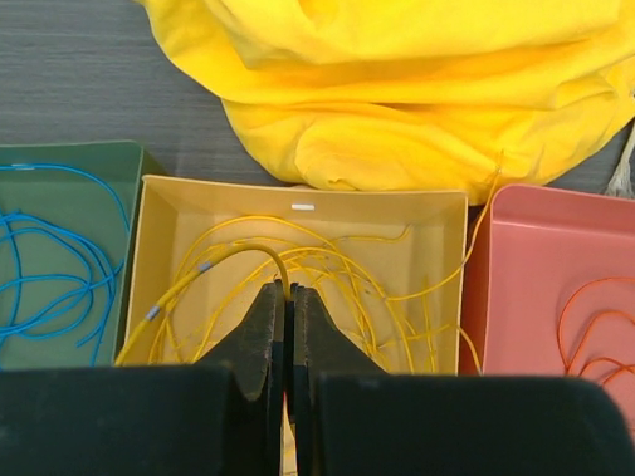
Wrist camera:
I'd like the distance from the camera to the spot at pixel (546, 308).
A) 0.443 meters B) 0.905 meters C) 0.310 meters D) 0.633 meters
Answer:
C
I'd like the distance from the camera to the spot at pixel (234, 6).
A) 0.395 meters B) 0.234 meters
Answer:
B
I'd like the distance from the camera to the spot at pixel (538, 52).
A) 0.669 meters B) 0.260 meters C) 1.074 meters D) 0.417 meters
Answer:
B
I'd like the distance from the camera to the spot at pixel (247, 281).
A) 0.324 meters B) 0.458 meters
Answer:
A
